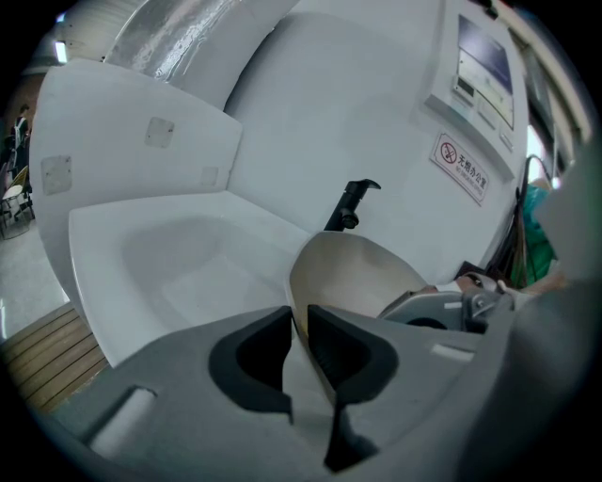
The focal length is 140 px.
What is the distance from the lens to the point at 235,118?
1.214ft

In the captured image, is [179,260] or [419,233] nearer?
[179,260]

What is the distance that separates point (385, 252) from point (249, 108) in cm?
57.1

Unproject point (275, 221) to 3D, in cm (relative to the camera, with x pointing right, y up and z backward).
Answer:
(-6.5, 4.1, -37.6)

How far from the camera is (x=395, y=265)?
0.257 m

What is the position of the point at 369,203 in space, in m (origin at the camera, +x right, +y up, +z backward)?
(0.192, 0.091, -0.364)

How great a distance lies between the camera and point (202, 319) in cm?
18.9

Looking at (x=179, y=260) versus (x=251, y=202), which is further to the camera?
(x=251, y=202)

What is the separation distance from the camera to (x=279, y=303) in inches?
11.06

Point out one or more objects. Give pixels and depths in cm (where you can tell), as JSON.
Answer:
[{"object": "black handle", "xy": [350, 202], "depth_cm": 27.6}, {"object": "white basin", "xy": [178, 264], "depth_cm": 22.5}, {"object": "beige pan", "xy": [363, 273]}]

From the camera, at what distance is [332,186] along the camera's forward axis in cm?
37.4

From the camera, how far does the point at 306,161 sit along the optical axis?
371mm

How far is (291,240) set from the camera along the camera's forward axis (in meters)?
0.331

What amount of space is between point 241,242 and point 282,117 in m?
0.379

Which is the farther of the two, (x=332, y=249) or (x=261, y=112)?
(x=261, y=112)

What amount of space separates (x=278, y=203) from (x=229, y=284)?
26.3 centimetres

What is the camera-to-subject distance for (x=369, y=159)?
33.4 centimetres

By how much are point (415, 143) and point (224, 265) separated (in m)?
0.593
